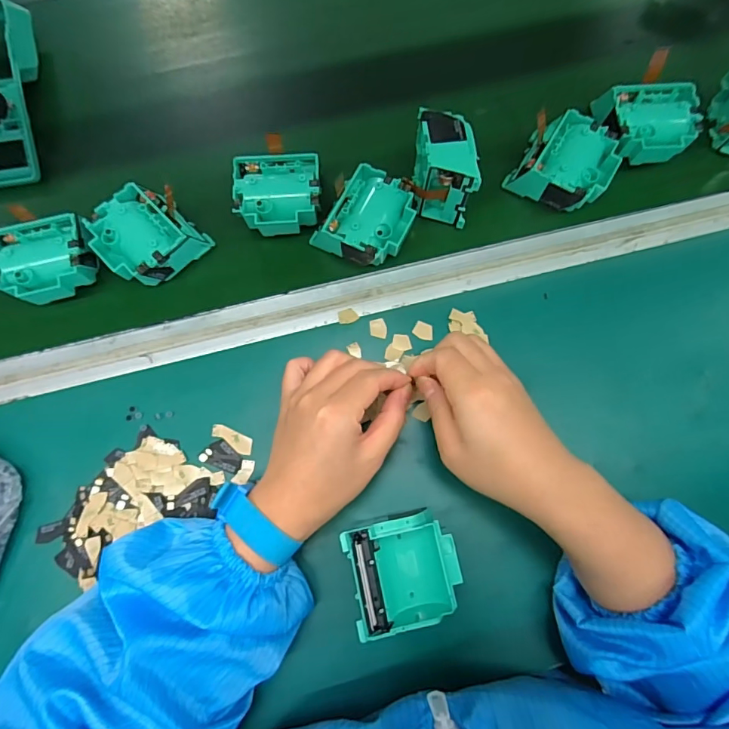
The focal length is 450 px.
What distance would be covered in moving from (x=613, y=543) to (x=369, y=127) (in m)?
0.433

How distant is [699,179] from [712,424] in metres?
0.240

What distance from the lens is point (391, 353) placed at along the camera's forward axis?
15.25 inches

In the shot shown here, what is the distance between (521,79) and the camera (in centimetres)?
46.6

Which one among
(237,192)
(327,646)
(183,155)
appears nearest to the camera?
(327,646)

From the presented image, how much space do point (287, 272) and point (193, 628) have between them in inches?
11.49

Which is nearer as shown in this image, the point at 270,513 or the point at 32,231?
the point at 270,513

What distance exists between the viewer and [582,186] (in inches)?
15.28

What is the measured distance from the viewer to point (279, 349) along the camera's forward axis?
0.389m

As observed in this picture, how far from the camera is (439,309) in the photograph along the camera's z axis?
39.7 cm

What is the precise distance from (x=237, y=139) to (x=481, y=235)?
265mm

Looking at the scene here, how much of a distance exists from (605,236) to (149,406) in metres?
0.429

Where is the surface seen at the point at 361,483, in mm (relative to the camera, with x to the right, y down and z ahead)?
(-2, 82, 309)

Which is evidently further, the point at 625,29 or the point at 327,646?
the point at 625,29

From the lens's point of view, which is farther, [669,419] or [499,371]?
[669,419]

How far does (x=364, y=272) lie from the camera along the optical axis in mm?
415

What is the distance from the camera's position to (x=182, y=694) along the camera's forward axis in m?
0.266

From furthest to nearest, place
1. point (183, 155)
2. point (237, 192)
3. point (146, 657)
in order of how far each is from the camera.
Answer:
point (183, 155)
point (237, 192)
point (146, 657)

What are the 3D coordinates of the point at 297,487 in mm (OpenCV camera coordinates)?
(-44, 81, 293)

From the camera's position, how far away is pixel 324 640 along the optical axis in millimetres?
352

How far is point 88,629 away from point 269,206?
1.089 feet

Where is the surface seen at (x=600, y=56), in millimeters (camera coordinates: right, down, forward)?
(254, -331, 483)

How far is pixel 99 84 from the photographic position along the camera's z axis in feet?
1.531
